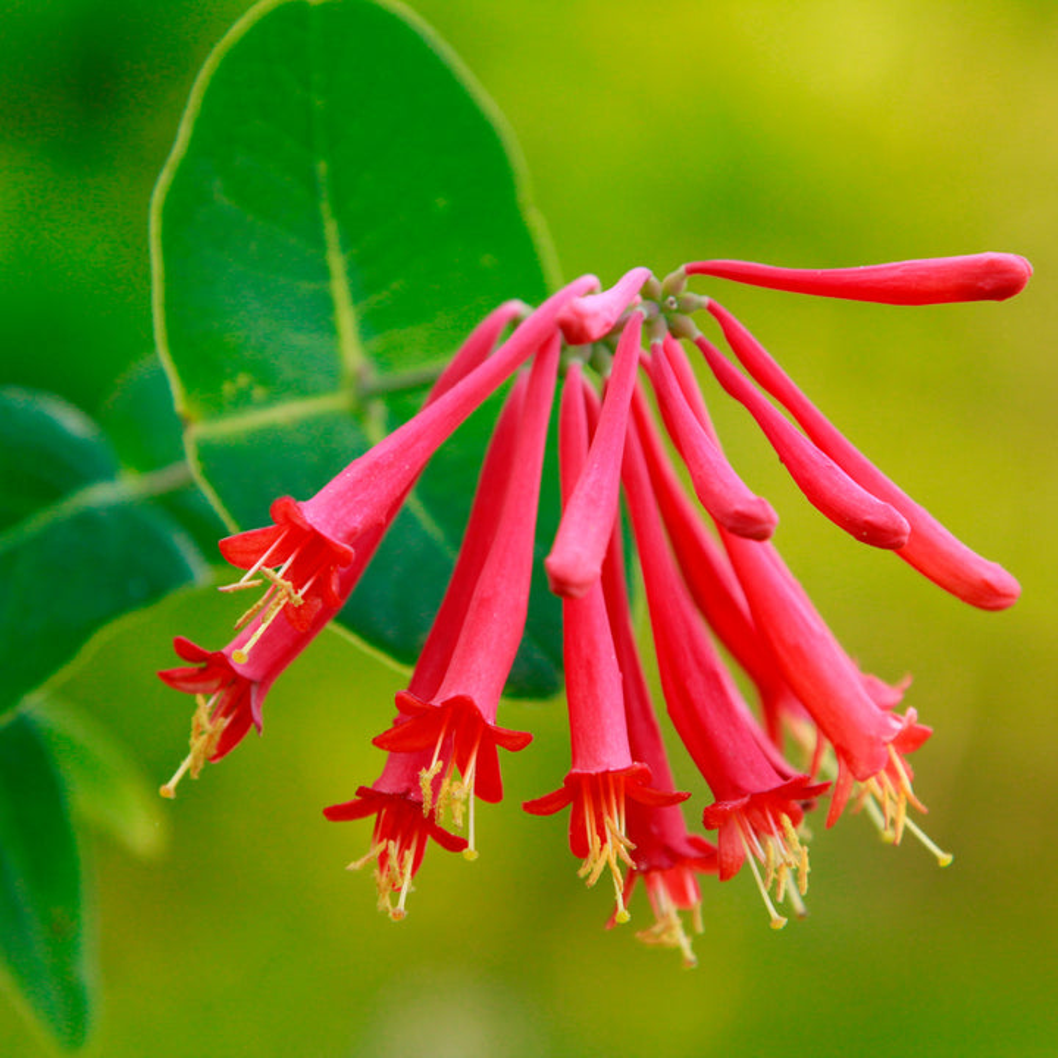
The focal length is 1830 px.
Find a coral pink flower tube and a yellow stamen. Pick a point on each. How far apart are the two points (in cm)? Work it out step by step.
Coral pink flower tube: at (889, 279), depth ≈ 20.6 cm
Yellow stamen: at (610, 841), depth ≈ 19.5 cm
Offset across the image ≈ 6.9 cm
Depth offset = 20.6 - 19.5 = 1.1 cm
Straight-line distance = √(offset across the image² + depth offset²) = √(6.9² + 1.1²) = 7.0 cm
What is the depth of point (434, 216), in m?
0.26
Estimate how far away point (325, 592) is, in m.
0.19
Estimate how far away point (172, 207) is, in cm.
23.7
